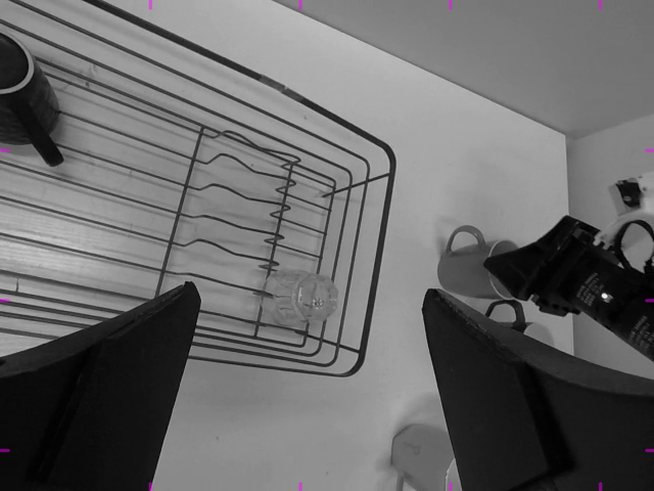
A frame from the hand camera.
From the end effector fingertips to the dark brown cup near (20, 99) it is 292 mm.
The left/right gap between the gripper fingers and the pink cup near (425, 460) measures 124 mm right.
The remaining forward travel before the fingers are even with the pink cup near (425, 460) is 25 mm.
